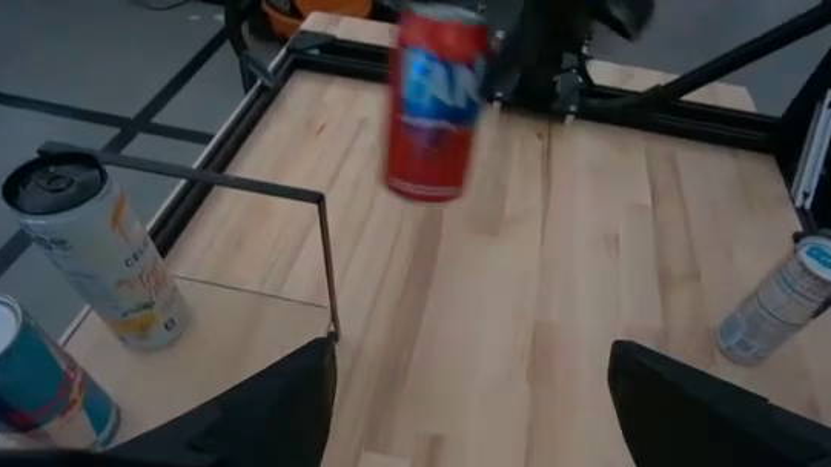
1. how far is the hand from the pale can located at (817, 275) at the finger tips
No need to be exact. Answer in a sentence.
The gap between the jaw tips and the pale can located at (817, 275) is about 41cm.
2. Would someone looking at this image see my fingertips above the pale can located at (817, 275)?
No.
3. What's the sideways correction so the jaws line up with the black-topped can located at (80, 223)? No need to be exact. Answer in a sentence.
The off-center distance of the black-topped can located at (80, 223) from the gripper centerline is 22cm to the left.
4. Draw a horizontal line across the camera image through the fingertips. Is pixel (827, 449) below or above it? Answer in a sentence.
Pixel (827, 449) appears below the fingertips in the camera image.
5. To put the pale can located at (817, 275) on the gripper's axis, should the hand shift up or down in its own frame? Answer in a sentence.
In the end effector's frame, pointing straight at the pale can located at (817, 275) requires the gripper to move down.
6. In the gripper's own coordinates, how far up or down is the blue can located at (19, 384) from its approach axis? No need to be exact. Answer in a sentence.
The TCP, moving up or down in gripper coordinates to center on the blue can located at (19, 384), needs to go 9cm down.
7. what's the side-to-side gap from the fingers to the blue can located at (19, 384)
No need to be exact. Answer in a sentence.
Compared with the fingertips, the blue can located at (19, 384) sits off to the side by 24cm to the left.
